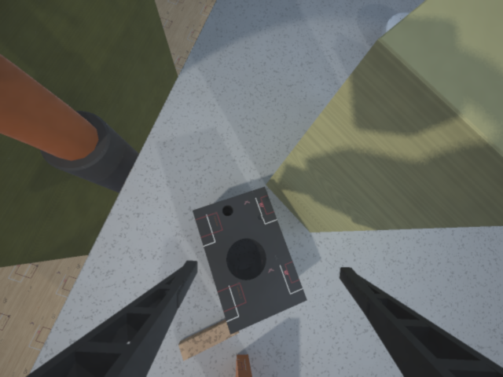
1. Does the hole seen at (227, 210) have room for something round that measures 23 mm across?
No
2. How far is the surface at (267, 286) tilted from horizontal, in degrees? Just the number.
0
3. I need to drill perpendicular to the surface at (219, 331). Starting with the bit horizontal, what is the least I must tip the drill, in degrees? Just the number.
90
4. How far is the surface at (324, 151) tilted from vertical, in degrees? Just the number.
0
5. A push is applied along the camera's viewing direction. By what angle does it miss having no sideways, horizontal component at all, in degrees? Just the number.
14
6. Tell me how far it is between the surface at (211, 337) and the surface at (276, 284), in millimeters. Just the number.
121
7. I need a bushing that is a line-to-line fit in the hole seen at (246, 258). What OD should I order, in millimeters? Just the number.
44
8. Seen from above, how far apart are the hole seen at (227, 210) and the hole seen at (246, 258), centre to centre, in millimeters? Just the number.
57
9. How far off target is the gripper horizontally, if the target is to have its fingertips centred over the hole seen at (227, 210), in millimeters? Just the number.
53
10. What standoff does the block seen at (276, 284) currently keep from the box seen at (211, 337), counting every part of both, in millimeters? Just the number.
8
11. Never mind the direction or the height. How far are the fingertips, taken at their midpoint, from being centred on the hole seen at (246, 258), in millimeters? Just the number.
6
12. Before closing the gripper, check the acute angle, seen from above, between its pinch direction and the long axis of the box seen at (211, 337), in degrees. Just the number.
24
